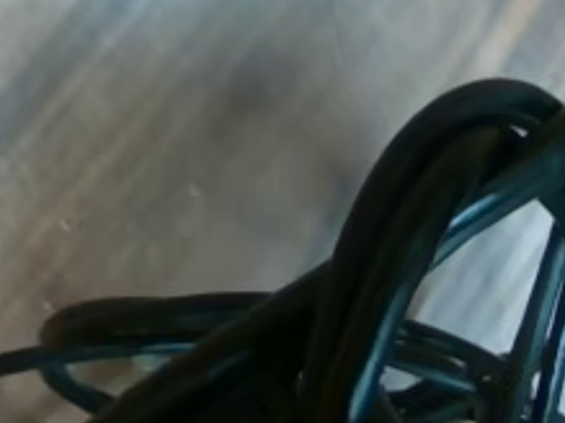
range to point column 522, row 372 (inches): 5.9
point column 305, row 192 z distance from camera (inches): 10.0
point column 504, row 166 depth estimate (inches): 4.2
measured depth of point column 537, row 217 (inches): 10.3
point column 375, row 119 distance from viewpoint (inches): 9.8
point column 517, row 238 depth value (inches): 10.3
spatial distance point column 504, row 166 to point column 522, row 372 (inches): 2.3
